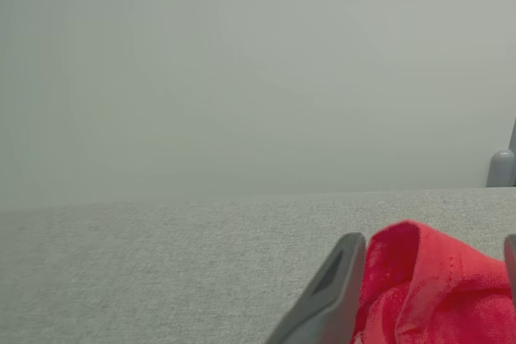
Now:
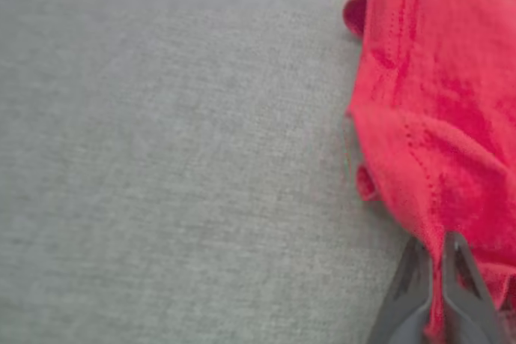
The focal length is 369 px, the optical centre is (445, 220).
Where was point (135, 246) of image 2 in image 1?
out of view
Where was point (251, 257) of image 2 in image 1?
out of view
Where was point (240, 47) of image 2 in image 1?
out of view
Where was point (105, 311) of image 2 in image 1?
out of view
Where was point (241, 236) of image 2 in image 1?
out of view
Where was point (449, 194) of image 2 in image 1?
out of view
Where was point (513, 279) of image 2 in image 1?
out of view
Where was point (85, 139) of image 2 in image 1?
out of view
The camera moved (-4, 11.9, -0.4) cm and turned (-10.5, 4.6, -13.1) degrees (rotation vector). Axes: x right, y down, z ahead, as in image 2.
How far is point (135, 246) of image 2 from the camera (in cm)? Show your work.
Match in image 1: out of view, so can't triangulate
Depth by eye ≈ 9.8 cm
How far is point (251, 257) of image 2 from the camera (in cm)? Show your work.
Match in image 1: out of view, so can't triangulate
Depth by eye ≈ 10.6 cm
